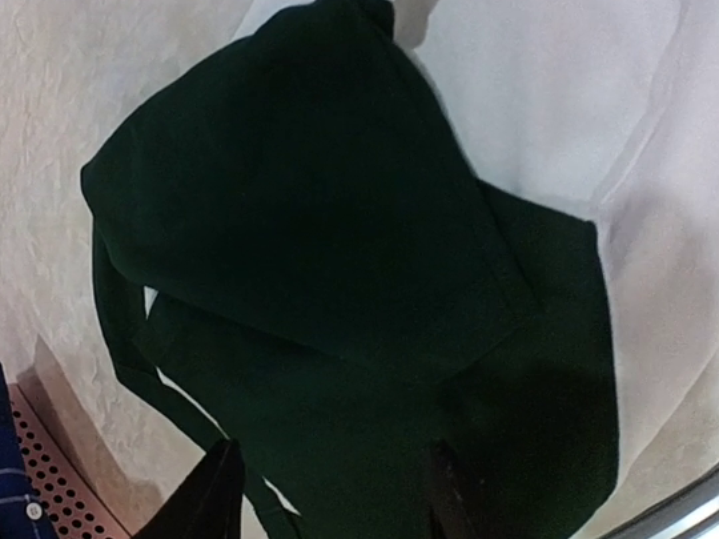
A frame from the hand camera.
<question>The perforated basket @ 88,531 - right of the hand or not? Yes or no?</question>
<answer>no</answer>
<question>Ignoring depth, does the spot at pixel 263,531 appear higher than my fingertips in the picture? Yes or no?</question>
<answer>No.</answer>
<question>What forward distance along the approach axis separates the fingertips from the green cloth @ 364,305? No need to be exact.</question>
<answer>Ignoring sideways offset, the green cloth @ 364,305 is ahead of the fingertips along the approach axis by 10 cm.</answer>
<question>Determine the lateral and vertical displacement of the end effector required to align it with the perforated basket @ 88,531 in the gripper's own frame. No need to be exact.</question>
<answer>In the tool frame, pointing the fingers straight at the perforated basket @ 88,531 calls for a shift of 22 cm to the left and 29 cm down.</answer>
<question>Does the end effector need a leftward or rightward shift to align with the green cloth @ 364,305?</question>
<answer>Compared with the jaws, the green cloth @ 364,305 is off to the right.</answer>
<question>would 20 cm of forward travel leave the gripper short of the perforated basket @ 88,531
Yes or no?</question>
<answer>no</answer>
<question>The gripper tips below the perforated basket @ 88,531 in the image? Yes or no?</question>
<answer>No.</answer>
